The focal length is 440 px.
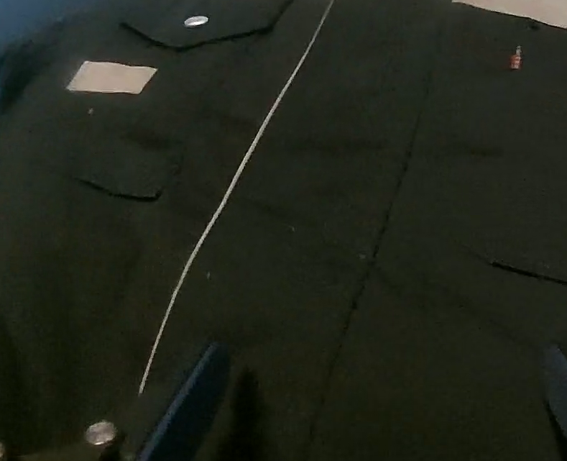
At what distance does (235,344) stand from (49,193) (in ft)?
0.446

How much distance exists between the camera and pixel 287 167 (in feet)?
0.553

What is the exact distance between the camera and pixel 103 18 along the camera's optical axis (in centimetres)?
28.3

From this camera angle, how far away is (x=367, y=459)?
0.400 ft

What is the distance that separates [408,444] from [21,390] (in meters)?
0.154

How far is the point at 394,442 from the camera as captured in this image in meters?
0.122

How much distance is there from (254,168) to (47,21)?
0.996 ft

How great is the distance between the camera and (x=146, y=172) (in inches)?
7.54

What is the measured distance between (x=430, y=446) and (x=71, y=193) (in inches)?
7.43

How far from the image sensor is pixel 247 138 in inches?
7.20

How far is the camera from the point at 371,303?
0.431 ft

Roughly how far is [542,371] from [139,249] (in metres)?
0.150

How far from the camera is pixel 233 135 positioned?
186 millimetres

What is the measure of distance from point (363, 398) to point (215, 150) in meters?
0.116

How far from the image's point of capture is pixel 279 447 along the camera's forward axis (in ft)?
0.428

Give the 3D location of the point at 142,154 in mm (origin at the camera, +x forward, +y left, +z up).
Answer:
(198, 67, 34)

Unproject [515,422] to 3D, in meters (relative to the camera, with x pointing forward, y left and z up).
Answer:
(0.110, -0.067, -0.059)

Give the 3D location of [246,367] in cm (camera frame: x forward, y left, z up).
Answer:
(13.5, 1.3, -4.3)
